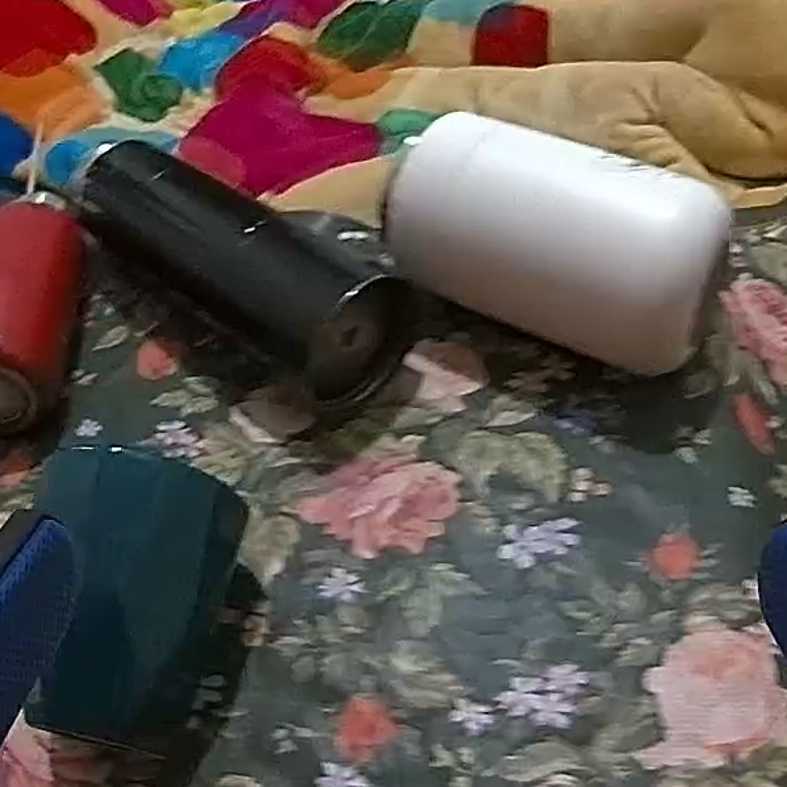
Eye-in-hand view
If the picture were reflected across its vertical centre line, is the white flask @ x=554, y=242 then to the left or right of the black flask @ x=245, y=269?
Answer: Left
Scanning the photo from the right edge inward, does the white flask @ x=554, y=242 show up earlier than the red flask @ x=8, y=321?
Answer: Yes
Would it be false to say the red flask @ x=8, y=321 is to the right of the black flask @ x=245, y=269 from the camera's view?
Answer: Yes
